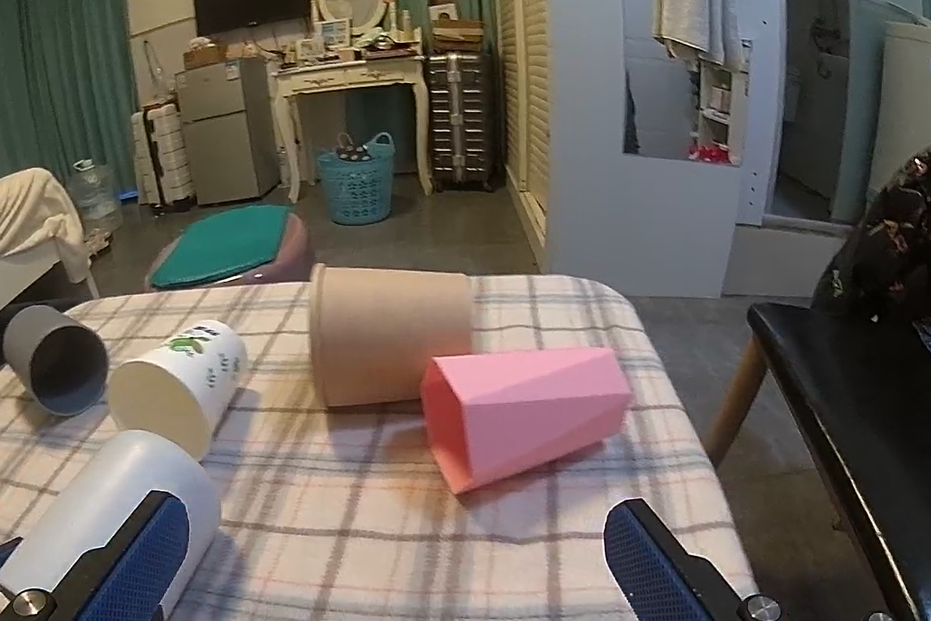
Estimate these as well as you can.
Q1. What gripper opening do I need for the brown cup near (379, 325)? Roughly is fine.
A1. around 85 mm

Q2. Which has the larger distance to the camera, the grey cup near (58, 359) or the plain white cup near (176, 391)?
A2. the grey cup

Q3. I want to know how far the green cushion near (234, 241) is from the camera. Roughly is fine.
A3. around 716 mm

